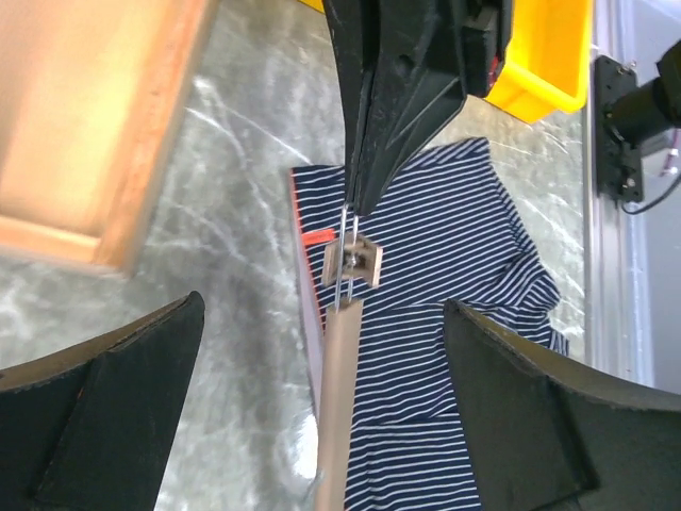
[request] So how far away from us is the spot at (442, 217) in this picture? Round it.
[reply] 41 cm
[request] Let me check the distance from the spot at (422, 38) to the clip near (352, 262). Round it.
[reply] 11 cm
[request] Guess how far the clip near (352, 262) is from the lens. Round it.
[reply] 21 cm
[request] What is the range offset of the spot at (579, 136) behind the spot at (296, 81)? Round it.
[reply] 12 cm
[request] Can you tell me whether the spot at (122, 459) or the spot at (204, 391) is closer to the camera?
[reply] the spot at (122, 459)
